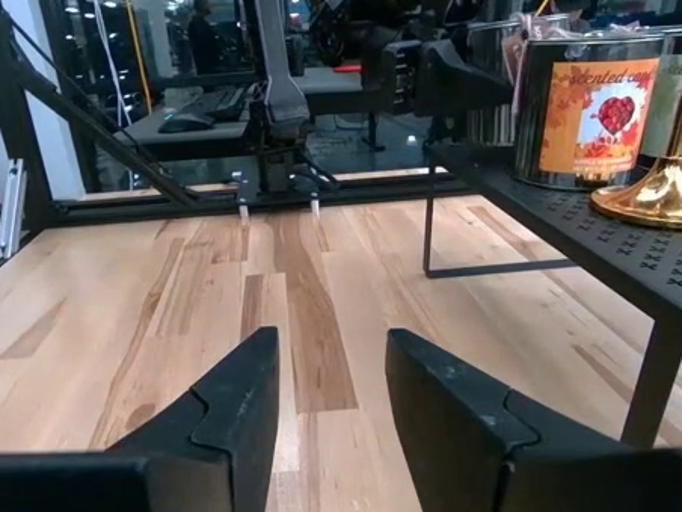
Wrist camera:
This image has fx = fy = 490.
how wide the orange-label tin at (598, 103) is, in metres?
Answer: 0.061 m
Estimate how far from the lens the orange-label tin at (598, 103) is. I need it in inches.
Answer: 11.9 in
